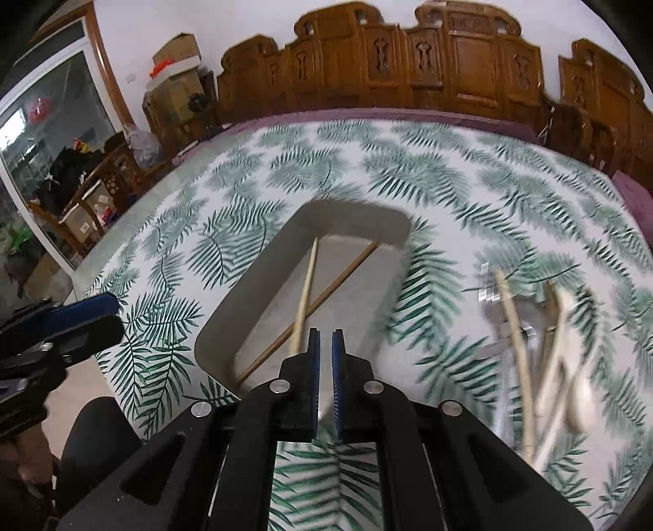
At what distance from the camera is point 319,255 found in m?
0.286

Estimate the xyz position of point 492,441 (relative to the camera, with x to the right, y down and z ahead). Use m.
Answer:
(0.049, 0.048, 0.049)

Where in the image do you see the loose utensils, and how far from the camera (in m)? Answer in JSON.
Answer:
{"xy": [535, 339], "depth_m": 0.165}

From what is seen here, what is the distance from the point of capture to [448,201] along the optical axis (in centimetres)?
30.9

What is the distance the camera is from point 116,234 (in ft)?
1.777

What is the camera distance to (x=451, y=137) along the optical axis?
0.448 metres

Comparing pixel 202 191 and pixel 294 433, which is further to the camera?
pixel 202 191

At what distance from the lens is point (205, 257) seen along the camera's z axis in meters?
0.339

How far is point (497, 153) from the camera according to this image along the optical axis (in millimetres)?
382

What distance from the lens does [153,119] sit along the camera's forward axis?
138.5cm

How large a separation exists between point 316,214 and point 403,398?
0.768 feet

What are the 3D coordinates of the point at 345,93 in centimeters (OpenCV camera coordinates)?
(11.2, -98.8, 110.2)

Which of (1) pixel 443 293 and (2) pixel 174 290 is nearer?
(1) pixel 443 293

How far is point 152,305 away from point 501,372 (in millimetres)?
423

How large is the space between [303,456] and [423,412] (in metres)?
0.135

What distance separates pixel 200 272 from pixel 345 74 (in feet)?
4.329

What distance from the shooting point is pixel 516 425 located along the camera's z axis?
5.02 inches

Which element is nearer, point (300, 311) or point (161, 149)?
point (300, 311)
